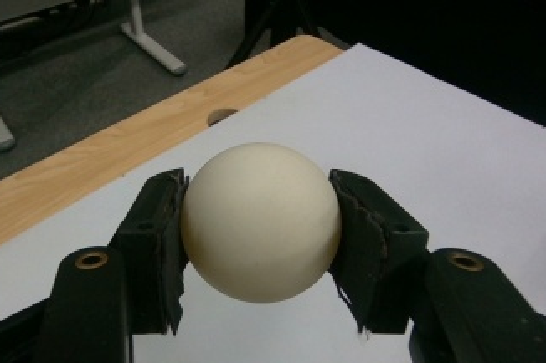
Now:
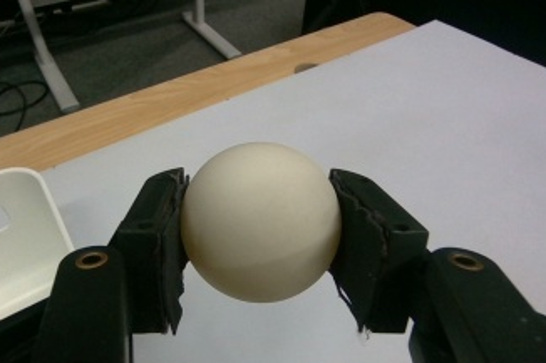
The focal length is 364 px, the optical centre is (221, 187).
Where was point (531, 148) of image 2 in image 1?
[463, 201]
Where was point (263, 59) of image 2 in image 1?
[174, 108]
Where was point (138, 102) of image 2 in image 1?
[22, 185]
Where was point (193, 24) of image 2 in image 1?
[132, 36]
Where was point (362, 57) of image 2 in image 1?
[281, 100]
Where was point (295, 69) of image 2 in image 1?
[209, 119]
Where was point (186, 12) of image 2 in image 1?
[124, 24]
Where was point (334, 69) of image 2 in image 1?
[249, 119]
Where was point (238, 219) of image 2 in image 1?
moved
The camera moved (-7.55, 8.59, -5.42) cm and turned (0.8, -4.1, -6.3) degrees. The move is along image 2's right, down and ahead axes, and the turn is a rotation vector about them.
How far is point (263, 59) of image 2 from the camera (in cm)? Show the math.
Match in image 1: (174, 108)
Lens distortion: small
Corrected for the turn = (174, 108) rotated by (-0.8, 4.1, 6.3) degrees = (209, 111)
Shift in x = 209 − 263 = -54 px
Pixels from centre = 209 − 221 = -12 px
Depth = (focal length × move right − pixels from centre × move ahead) ÷ shift = (364 × (-7.55) − (-12) × (-5.42)) ÷ (-54) = (-2748.2 − 65.04) ÷ (-54) = -2813.24 ÷ (-54) = 52.1 cm
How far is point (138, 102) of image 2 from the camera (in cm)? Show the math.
Match in image 1: (22, 185)
Lens distortion: small
Corrected for the turn = (22, 185) rotated by (-0.8, 4.1, 6.3) degrees = (56, 170)
Shift in x = 56 − 138 = -82 px
Pixels from centre = 56 − 221 = -165 px
Depth = (focal length × move right − pixels from centre × move ahead) ÷ shift = (364 × (-7.55) − (-165) × (-5.42)) ÷ (-82) = (-2748.2 − 894.3) ÷ (-82) = -3642.5 ÷ (-82) = 44.4 cm
